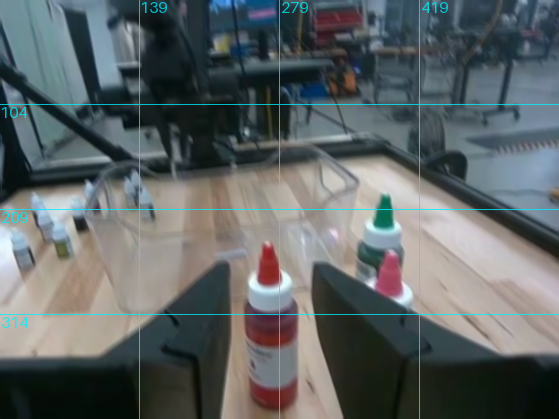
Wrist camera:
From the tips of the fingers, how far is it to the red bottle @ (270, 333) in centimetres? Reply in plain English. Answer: My estimate: 13.2 centimetres.
